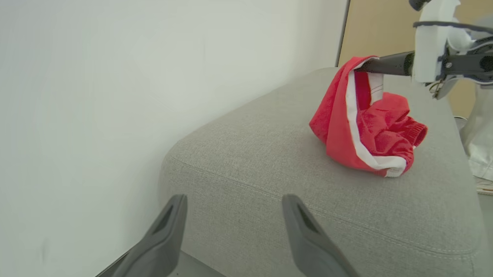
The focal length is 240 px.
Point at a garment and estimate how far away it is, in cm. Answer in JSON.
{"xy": [370, 134], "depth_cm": 32.8}
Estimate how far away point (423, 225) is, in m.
0.276
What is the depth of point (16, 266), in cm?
39.6
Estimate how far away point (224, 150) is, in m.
0.424
